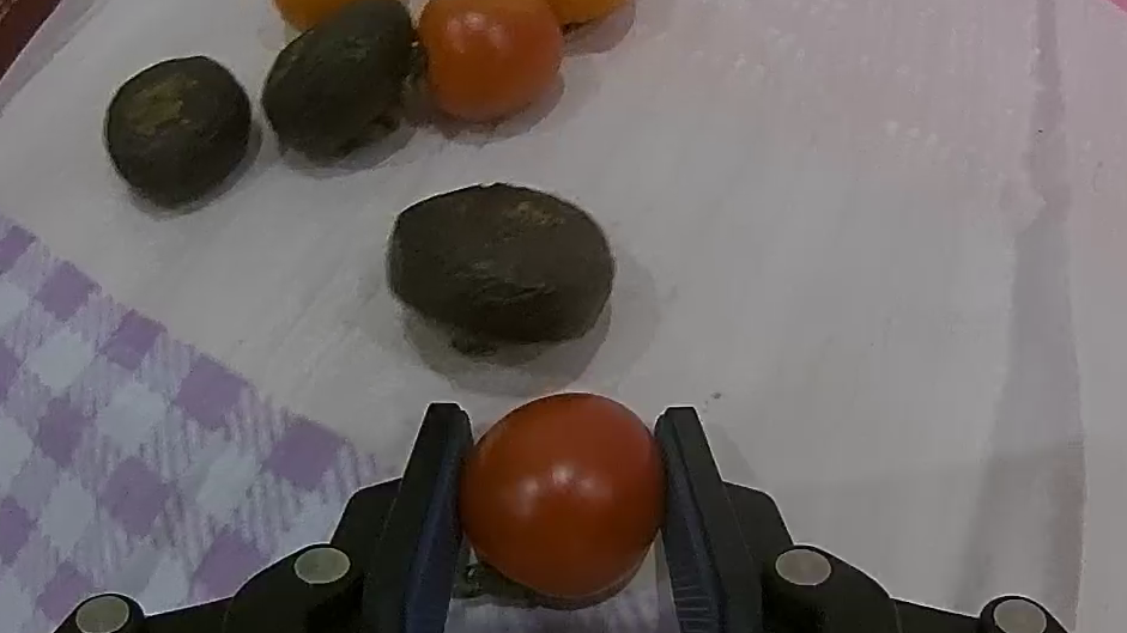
gripper aperture needed for the tomato at (564,491)?
Answer: 29 mm
need distance the dark brown round fruit at (179,119) to the tomato at (564,491)
Answer: 119 mm
